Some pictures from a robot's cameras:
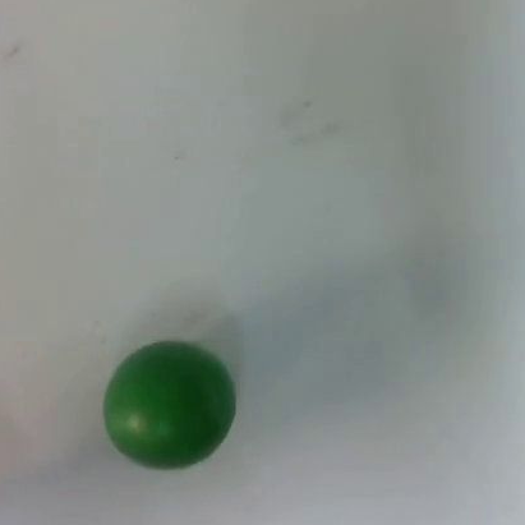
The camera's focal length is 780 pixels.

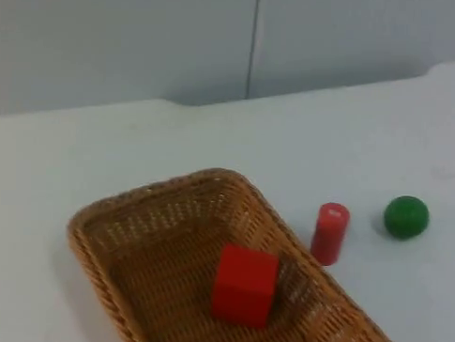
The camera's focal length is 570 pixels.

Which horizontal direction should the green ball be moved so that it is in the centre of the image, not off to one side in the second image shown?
left
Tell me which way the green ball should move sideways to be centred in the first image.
right
